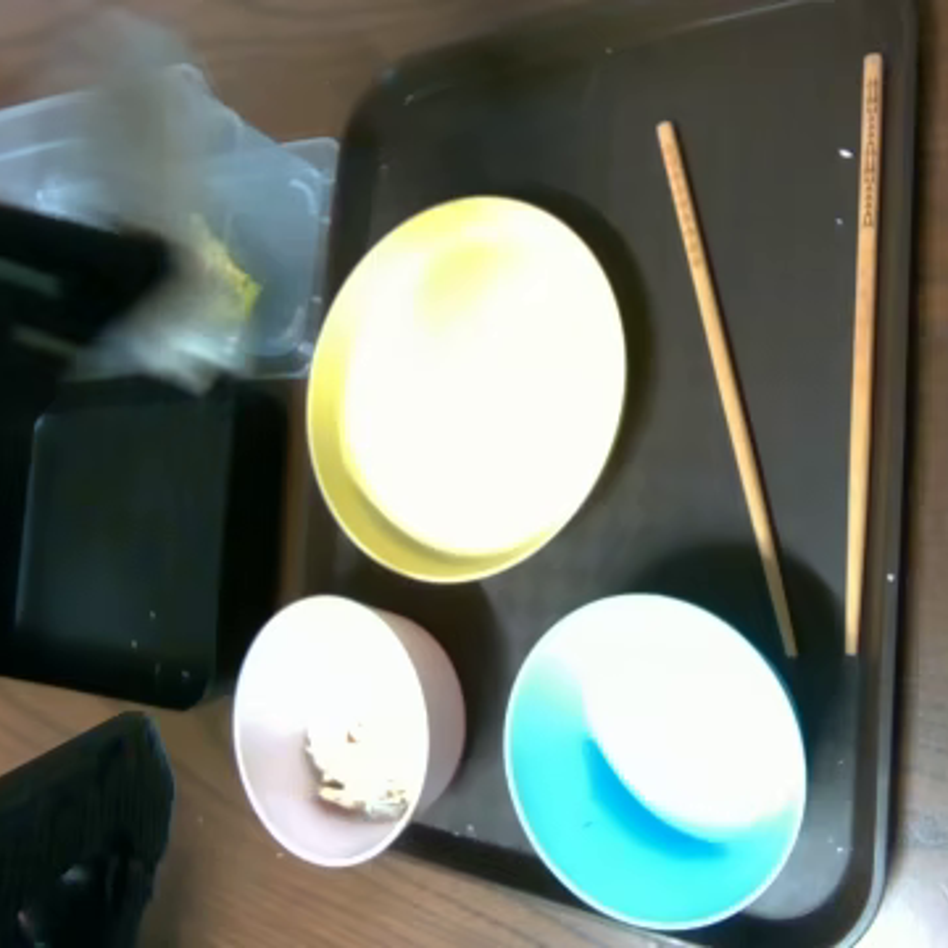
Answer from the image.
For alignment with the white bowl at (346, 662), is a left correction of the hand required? Yep
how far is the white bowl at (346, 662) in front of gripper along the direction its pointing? Roughly 269 millimeters.
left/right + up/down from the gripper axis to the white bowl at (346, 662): Left 114 millimeters and down 188 millimeters.
